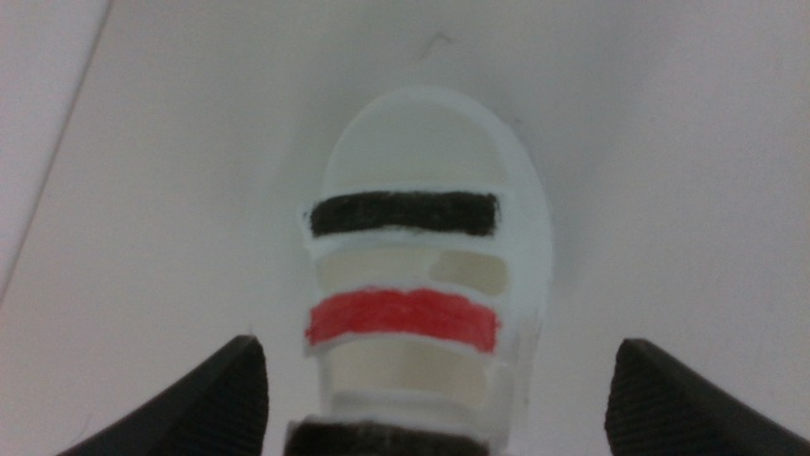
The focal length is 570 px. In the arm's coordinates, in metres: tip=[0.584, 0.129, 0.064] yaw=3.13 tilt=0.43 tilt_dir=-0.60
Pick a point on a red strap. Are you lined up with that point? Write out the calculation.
Red strap: at (404, 316)
Going straight down, the gripper lands at: (439, 376)
Gap right in the picture ≈ -0.009 m
Gap up in the picture ≈ 0.012 m
Picture right, in the arm's axes = (cos(yaw), sin(yaw)) = (cos(3.13), sin(3.13)) = (-1.000, 0.012)
Picture up, in the arm's axes = (-sin(yaw), cos(yaw)) = (-0.012, -1.000)
Move = gap right * picture right + gap up * picture up = -0.009 * (-1.000, 0.012) + 0.012 * (-0.012, -1.000) = (0.009, -0.012) m
New position = tip + move = (0.584, 0.129) + (0.009, -0.012) = (0.593, 0.117) m
Length of the move = sqrt(0.009^2 + (-0.012)^2) = 0.015 m
Lined up (within 0.02 m)? 0.015 < 0.02, so yes
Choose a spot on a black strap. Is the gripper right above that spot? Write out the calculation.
Black strap: at (404, 212)
Going straight down, the gripper lands at: (439, 376)
Gap right in the picture ≈ -0.013 m
Gap up in the picture ≈ 0.034 m
Picture right, in the arm's axes = (cos(yaw), sin(yaw)) = (cos(3.13), sin(3.13)) = (-1.000, 0.012)
Picture up, in the arm's axes = (-sin(yaw), cos(yaw)) = (-0.012, -1.000)
Move = gap right * picture right + gap up * picture up = -0.013 * (-1.000, 0.012) + 0.034 * (-0.012, -1.000) = (0.013, -0.034) m
New position = tip + move = (0.584, 0.129) + (0.013, -0.034) = (0.597, 0.095) m
Length of the move = sqrt(0.013^2 + (-0.034)^2) = 0.036 m
Lined up (within 0.02 m)? 0.036 >= 0.02, so no
